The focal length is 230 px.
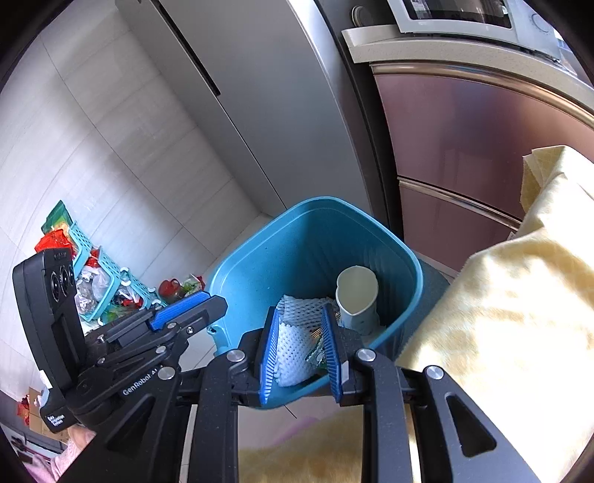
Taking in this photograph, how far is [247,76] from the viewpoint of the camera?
46.4 cm

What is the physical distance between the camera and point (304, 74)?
1.208 ft

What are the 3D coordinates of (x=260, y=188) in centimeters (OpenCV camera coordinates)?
(-19.4, -34.9, 109.9)

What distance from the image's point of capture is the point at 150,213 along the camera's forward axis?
3.375 feet

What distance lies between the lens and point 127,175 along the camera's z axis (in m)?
0.860

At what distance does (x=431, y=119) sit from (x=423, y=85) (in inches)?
3.08

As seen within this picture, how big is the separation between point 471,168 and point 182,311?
0.565m

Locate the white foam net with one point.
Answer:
[297,346]

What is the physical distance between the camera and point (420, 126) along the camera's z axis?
386mm

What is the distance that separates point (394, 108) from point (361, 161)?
0.532ft

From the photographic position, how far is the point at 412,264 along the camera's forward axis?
0.552ft

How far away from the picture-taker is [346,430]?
3.26 inches

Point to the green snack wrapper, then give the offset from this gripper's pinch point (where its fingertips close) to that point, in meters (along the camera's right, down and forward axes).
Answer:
[316, 355], offset (0.020, 0.082, 0.130)

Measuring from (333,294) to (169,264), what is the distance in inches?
47.09

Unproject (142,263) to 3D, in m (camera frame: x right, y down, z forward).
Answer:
(-0.901, 0.036, 1.094)

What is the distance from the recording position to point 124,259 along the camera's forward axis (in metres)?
1.005

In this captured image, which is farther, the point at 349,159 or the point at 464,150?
the point at 349,159

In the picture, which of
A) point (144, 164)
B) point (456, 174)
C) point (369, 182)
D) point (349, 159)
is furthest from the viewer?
point (144, 164)

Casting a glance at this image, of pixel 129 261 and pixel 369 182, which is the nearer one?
pixel 369 182
